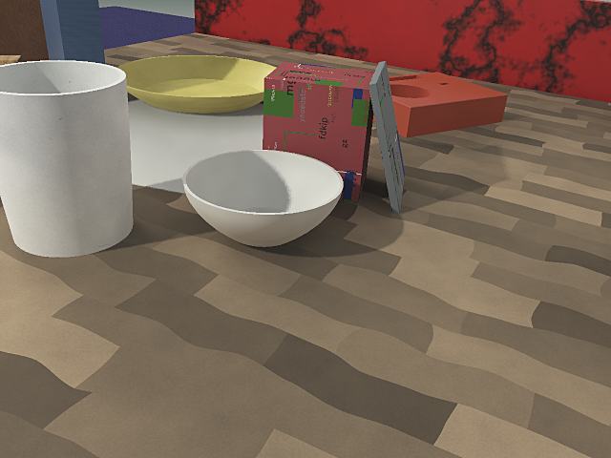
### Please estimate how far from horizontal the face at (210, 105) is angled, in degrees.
40

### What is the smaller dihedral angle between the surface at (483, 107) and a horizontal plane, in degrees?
90

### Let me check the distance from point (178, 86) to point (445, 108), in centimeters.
27.1

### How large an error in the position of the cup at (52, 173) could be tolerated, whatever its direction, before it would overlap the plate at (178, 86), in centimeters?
16.3

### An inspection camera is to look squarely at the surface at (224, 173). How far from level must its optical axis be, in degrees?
29

